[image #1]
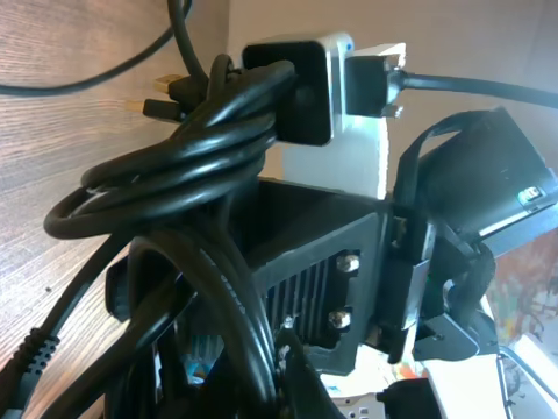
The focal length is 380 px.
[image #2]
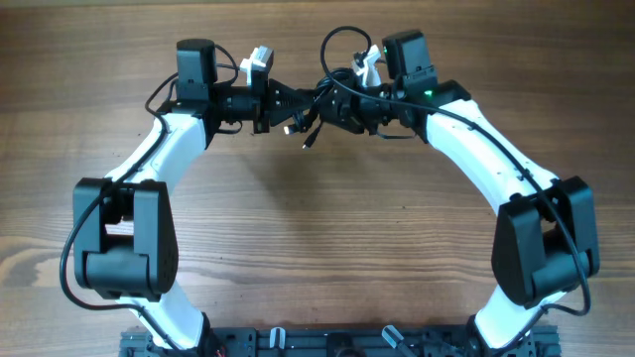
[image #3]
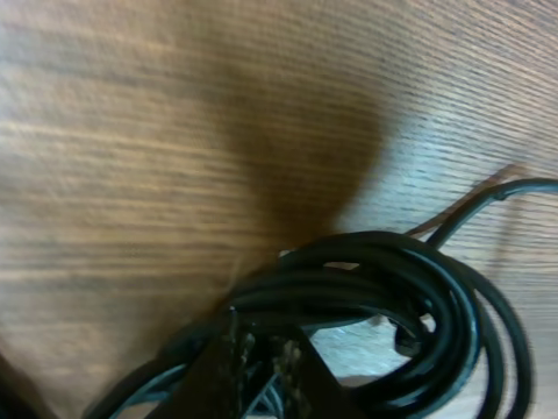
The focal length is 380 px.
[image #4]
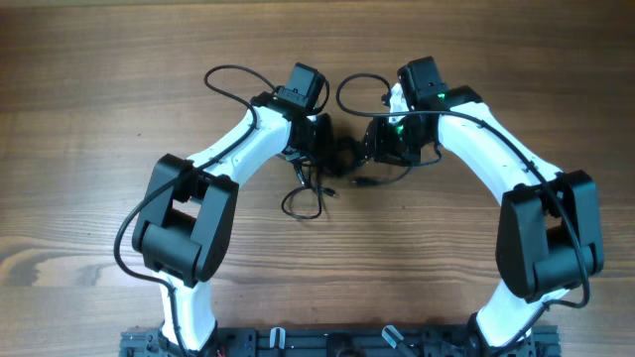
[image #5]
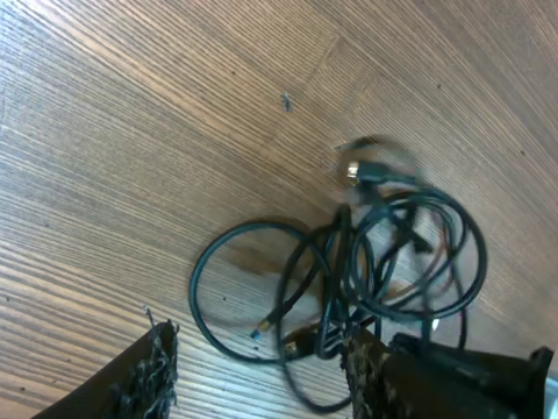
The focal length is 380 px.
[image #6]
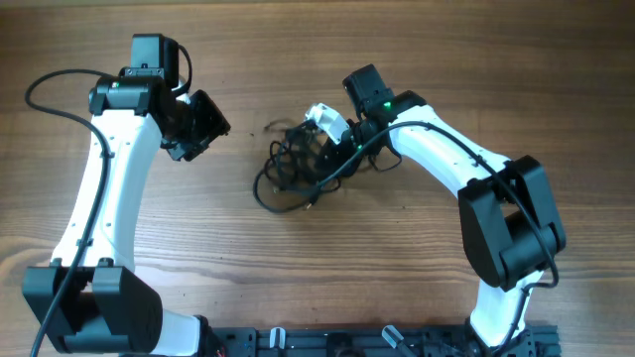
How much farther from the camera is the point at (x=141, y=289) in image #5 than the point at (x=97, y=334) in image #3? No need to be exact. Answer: 150 mm
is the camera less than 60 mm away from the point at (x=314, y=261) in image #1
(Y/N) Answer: N
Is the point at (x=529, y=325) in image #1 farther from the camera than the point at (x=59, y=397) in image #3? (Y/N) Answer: Y
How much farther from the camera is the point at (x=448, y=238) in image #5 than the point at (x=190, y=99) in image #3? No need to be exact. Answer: 248 mm
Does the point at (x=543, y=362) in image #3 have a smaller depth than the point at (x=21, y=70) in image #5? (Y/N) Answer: N
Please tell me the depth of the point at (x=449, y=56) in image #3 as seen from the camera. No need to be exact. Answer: ~126 mm
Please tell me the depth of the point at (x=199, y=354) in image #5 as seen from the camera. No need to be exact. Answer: ~294 mm
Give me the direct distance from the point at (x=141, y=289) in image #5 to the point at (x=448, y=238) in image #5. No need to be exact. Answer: ~265 mm
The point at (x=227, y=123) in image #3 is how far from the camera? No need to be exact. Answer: ~103 mm
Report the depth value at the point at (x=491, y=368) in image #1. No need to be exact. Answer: ~324 mm
